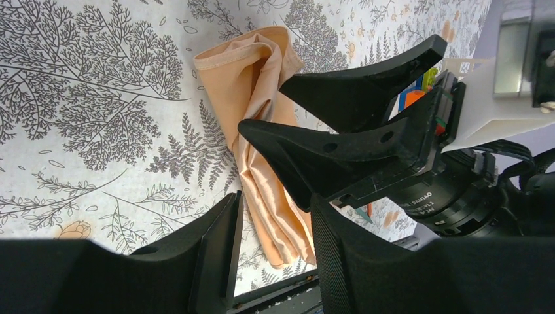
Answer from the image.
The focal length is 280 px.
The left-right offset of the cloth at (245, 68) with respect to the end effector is 2cm left.
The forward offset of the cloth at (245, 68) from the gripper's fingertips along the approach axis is 10cm.
